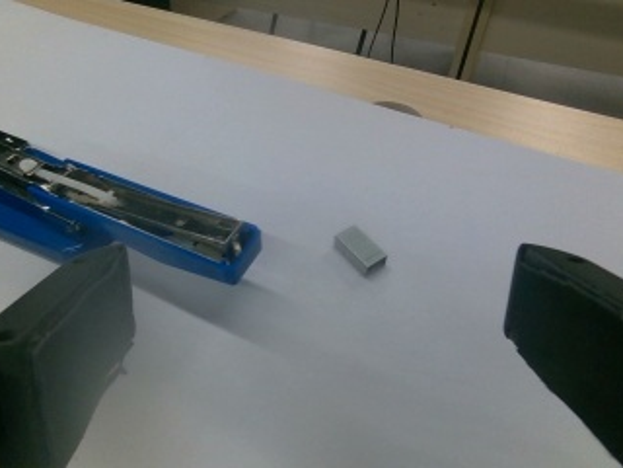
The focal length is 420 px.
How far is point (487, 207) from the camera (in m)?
0.224
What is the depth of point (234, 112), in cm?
29.1
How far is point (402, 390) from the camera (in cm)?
16.1
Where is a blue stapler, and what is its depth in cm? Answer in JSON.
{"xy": [45, 201], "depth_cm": 19.8}
